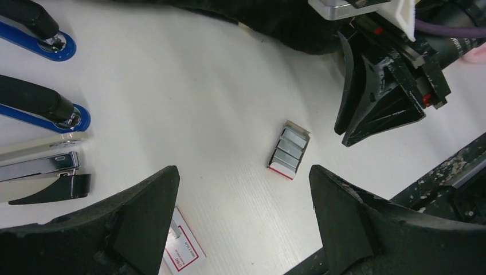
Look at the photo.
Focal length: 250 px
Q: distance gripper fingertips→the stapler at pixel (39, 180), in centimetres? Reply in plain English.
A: Around 22.2 cm, I'd say.
